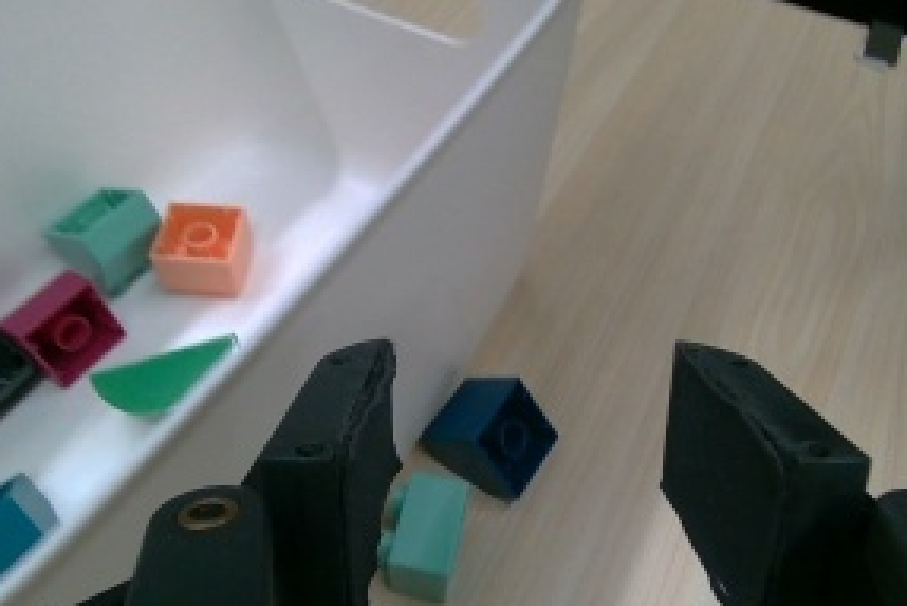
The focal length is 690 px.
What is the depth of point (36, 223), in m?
0.268
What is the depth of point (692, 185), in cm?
35.5
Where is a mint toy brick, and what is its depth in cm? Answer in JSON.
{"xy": [426, 534], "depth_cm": 21.3}
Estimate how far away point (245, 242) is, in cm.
29.1
